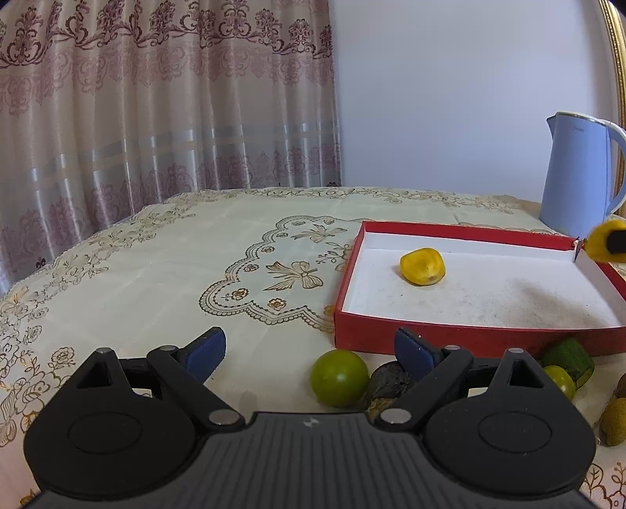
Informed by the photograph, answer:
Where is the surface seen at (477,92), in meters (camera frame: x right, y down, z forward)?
(0.662, -0.669, 0.886)

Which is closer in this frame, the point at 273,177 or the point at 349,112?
the point at 273,177

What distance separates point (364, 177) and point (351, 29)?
749 mm

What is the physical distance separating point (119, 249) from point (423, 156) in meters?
1.167

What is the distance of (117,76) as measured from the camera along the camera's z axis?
0.570 meters

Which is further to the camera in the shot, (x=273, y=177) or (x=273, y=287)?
(x=273, y=177)

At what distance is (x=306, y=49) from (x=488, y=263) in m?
1.243

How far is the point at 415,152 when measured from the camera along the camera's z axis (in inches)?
45.62

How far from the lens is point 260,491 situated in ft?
0.127

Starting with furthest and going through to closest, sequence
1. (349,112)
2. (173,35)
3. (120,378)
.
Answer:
(349,112) → (173,35) → (120,378)

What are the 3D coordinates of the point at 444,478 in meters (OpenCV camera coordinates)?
(0.025, 0.040, 0.039)

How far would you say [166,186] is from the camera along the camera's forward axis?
2.849 feet

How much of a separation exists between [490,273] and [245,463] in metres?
0.320

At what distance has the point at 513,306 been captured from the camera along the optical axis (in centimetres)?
22.9

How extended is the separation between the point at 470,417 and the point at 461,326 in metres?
0.131

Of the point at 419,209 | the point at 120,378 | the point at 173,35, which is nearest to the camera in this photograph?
the point at 120,378

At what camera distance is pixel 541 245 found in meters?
0.296

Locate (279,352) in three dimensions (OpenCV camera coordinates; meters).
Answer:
(-0.023, 0.068, 0.208)

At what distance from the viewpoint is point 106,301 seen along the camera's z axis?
0.275 metres

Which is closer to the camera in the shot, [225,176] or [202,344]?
[202,344]

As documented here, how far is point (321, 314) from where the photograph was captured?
248 millimetres

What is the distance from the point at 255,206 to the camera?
56.4cm

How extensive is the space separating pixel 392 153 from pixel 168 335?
123.3cm
